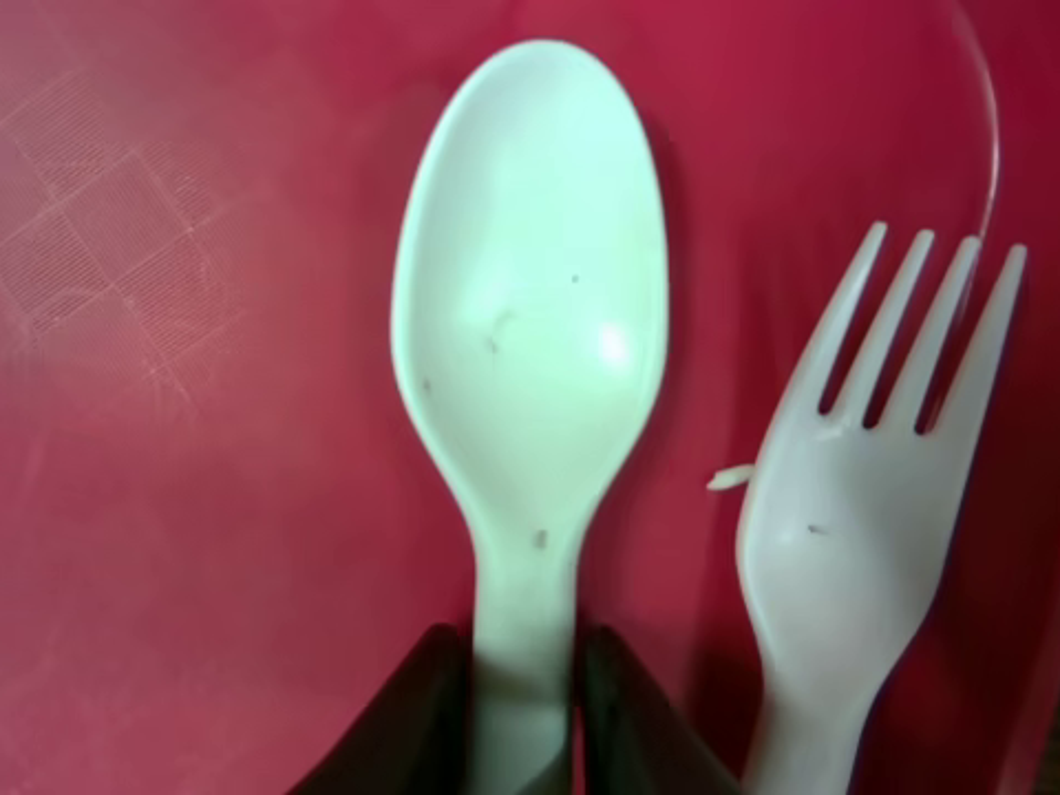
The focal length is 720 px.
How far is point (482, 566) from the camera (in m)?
0.091
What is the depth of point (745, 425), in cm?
9.6
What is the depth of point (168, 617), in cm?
10.1
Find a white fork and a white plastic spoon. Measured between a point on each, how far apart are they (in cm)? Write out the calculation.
White fork: at (860, 486), depth ≈ 9.2 cm
White plastic spoon: at (528, 332), depth ≈ 9.2 cm
Gap across the image ≈ 4.7 cm
Depth gap = 9.2 - 9.2 = 0.0 cm
Distance = sqrt(gap across the image^2 + depth gap^2) = sqrt(4.7^2 + 0.0^2) = 4.7 cm
